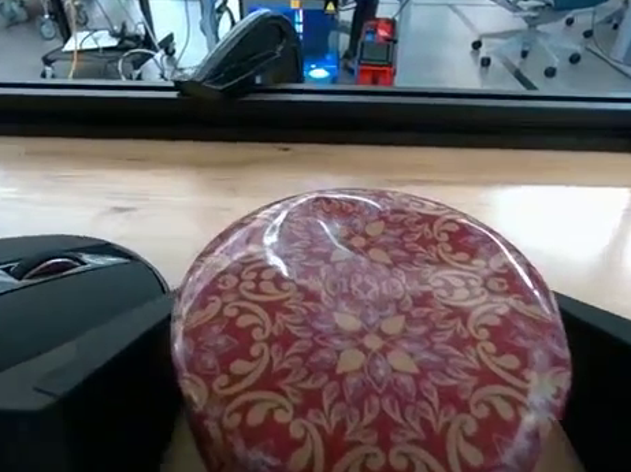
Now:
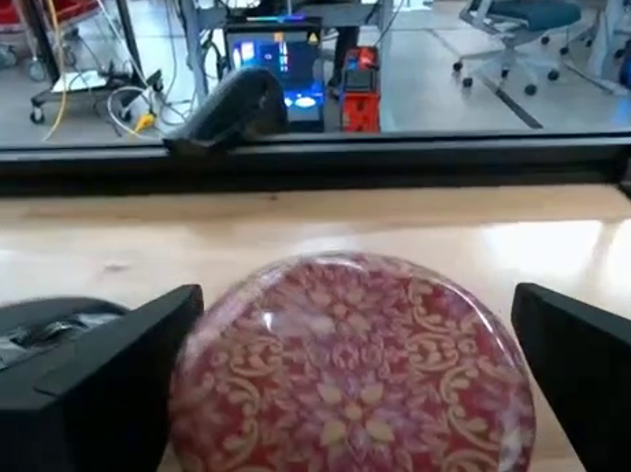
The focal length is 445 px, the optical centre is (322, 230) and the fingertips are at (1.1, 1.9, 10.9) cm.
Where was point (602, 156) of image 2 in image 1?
out of view
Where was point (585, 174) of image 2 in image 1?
[615, 142]
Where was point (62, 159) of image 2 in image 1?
[70, 95]
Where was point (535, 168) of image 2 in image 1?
[564, 133]
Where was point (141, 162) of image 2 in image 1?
[151, 102]
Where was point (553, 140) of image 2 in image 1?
[586, 103]
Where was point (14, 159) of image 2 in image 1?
[19, 96]
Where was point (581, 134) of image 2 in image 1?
[616, 99]
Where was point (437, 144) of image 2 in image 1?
[460, 100]
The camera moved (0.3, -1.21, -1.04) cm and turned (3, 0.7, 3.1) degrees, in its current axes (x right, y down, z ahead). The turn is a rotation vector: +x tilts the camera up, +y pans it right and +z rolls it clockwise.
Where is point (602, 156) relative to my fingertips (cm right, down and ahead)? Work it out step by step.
In image 1: out of view, so can't triangulate
Depth by eye: about 26.0 cm
Right of the camera: about 16.6 cm
Down from the camera: about -4.4 cm
From the fingertips = (right, down, depth) - fingertips = (16.6, -4.4, 26.0) - (1.1, 1.9, 10.9) = (15.5, -6.3, 15.1) cm
Between the fingers? no
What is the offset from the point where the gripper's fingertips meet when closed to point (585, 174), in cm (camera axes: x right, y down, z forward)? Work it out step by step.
In image 1: (615, 142)
Lens distortion: small
Without the rotation = (615, 142) rotated by (-3, -0.7, -3.1) degrees = (600, 151)
Shift in y = 151 - 174 = -23 px
Pixels from centre = 151 - 230 = -79 px
Depth = (focal length * move down - pixels from centre * move ahead) / shift = (445 * (-1.21) - (-79) * (-1.04)) / (-23) = (-538.45 - 82.16) / (-23) = -620.61 / (-23) = 27.0 cm
Right of the camera = (x - centre x) * depth / focal length = (585 - 322) * 27.0 / 445 = 16.0 cm
Down from the camera = (y - centre y) * depth / focal length = (174 - 230) * 27.0 / 445 = -3.4 cm
From the fingertips = (right, down, depth) - fingertips = (16.0, -3.4, 27.0) - (1.1, 1.9, 10.9) = (14.9, -5.3, 16.1) cm
Between the fingers? no
